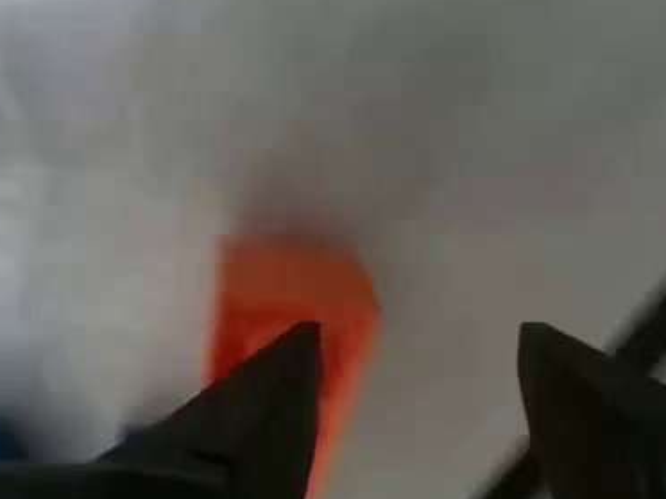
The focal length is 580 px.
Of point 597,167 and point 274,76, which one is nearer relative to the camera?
point 274,76

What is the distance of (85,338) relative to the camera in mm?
137

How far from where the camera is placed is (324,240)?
0.133m

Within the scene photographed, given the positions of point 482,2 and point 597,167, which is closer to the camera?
point 482,2

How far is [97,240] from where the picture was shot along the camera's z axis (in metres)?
0.125

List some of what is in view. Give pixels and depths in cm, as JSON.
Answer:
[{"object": "orange-red block", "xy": [290, 306], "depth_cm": 11.8}]

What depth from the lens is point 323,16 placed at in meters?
0.108

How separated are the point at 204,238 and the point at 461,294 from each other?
0.065 m

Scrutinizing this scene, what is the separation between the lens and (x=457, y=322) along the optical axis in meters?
0.153

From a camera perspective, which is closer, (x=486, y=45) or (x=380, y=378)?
(x=486, y=45)

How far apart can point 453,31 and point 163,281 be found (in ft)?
0.270

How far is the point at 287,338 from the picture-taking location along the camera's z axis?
0.312ft

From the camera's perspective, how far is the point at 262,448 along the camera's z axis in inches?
2.72

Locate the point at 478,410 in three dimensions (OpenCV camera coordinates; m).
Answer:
(0.044, 0.048, 0.172)

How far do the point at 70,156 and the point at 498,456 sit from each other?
0.153m

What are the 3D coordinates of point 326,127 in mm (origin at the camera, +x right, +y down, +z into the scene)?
(-1, -25, 119)

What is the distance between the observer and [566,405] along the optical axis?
80 millimetres

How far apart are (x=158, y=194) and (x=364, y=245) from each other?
47 millimetres
